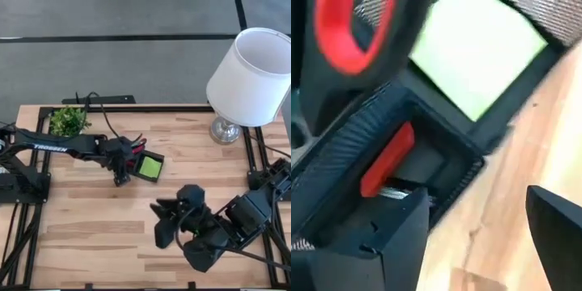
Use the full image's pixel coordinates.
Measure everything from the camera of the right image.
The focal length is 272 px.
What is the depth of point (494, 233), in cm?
18.2
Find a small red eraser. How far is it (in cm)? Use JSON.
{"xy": [387, 156], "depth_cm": 16.3}
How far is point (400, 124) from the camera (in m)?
0.158
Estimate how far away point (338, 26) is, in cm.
6.9
